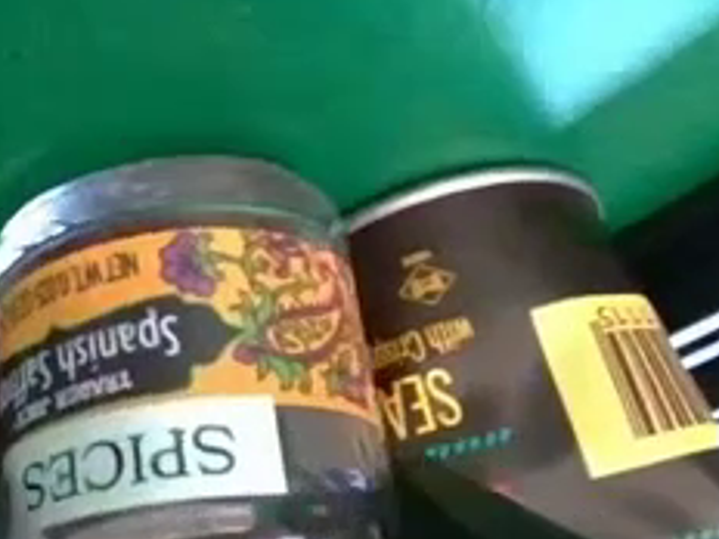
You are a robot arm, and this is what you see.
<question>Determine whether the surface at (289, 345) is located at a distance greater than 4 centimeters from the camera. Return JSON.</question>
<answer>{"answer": true}</answer>
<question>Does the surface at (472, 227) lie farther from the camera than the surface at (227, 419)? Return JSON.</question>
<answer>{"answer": true}</answer>
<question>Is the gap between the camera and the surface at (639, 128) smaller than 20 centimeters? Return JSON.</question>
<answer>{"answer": true}</answer>
